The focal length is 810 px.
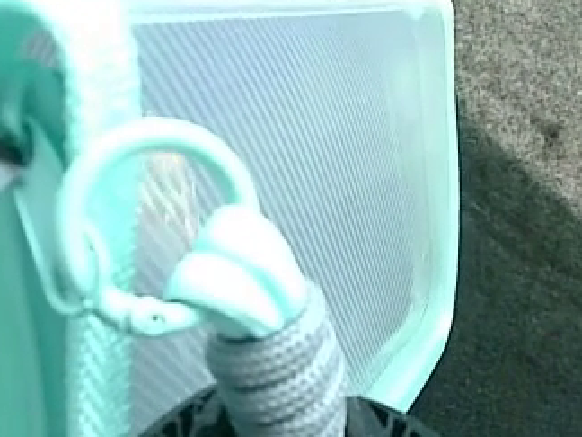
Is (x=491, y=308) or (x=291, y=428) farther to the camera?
(x=491, y=308)

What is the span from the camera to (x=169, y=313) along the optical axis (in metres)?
0.11

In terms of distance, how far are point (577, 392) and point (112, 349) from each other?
21.9 cm

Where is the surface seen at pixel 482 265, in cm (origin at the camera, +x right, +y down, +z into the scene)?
(7.3, 1.8, 30.6)

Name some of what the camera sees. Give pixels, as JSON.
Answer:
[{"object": "grey cord", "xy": [279, 387]}]

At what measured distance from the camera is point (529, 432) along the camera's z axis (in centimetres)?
29.1

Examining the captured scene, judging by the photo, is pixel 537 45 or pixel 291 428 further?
pixel 537 45

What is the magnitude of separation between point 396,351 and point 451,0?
0.14 meters

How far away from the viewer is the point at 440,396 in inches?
11.60

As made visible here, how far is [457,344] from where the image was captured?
0.30m

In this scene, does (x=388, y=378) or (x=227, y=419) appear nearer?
(x=227, y=419)

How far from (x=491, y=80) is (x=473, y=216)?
56 mm

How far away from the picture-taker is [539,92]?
32.2 cm

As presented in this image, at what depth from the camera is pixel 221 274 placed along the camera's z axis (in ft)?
0.36

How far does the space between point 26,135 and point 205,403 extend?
49 mm

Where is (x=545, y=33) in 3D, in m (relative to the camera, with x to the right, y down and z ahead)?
(0.102, -0.074, 0.328)

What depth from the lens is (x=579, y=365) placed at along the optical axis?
296 millimetres

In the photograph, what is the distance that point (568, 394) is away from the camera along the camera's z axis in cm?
29.4
